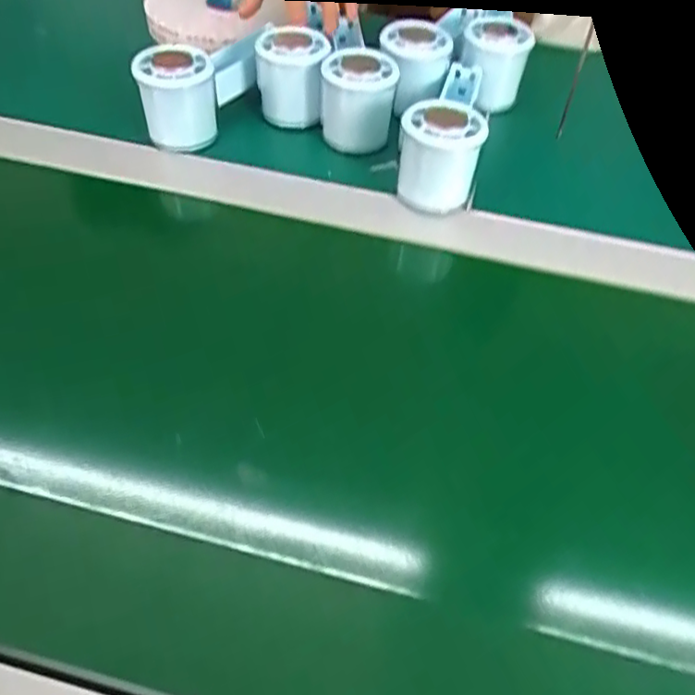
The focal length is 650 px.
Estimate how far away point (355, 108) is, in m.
0.461
